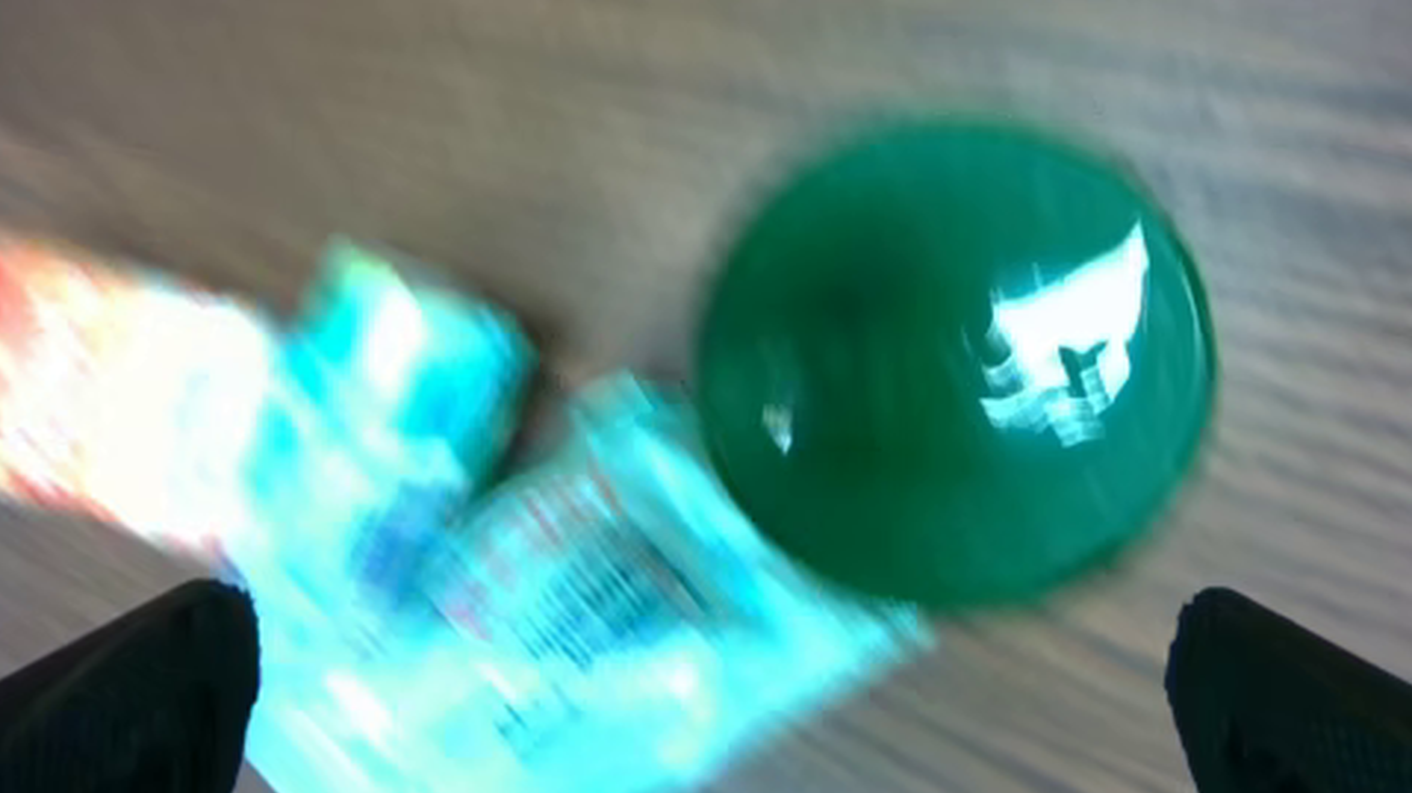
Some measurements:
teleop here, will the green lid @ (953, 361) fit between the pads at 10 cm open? yes
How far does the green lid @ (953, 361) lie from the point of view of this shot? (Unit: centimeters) 11.7 cm
